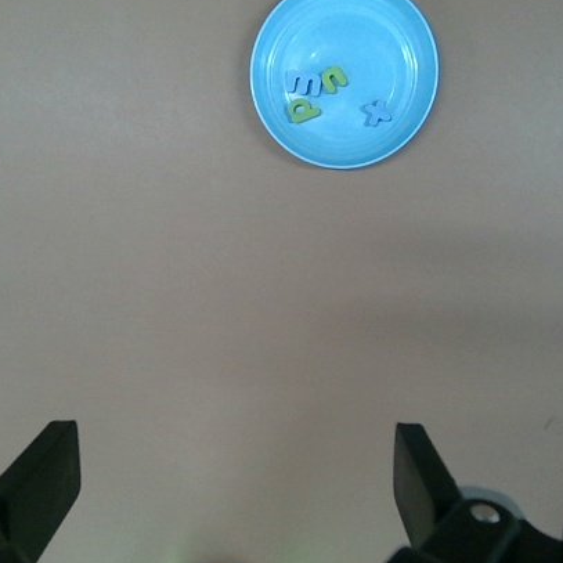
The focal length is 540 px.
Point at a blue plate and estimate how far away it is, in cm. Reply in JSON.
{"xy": [353, 24], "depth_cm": 57.7}
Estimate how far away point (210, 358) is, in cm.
65.4
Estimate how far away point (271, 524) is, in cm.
68.7
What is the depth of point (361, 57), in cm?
58.5
